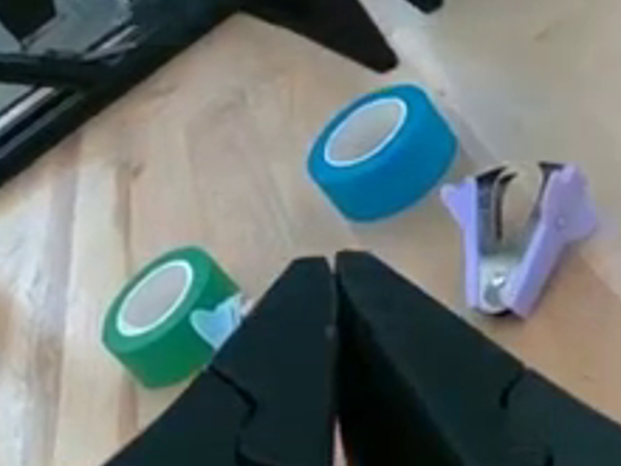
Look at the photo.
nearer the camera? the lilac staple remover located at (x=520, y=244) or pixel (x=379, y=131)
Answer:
The lilac staple remover located at (x=520, y=244) is closer.
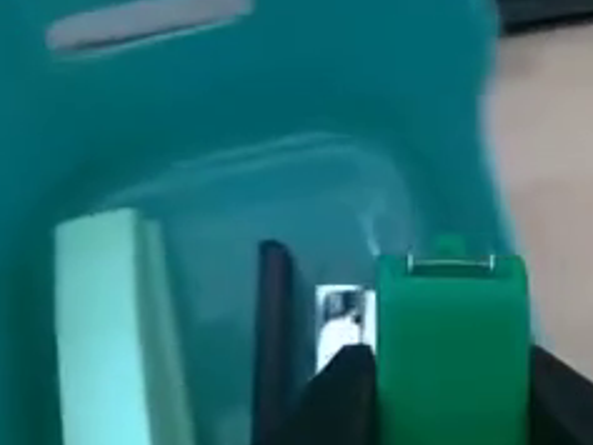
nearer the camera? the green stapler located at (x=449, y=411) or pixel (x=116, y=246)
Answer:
The green stapler located at (x=449, y=411) is closer.
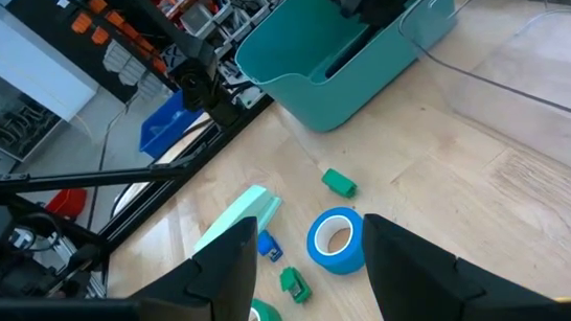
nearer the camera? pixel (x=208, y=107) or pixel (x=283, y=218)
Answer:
Pixel (x=283, y=218) is closer.
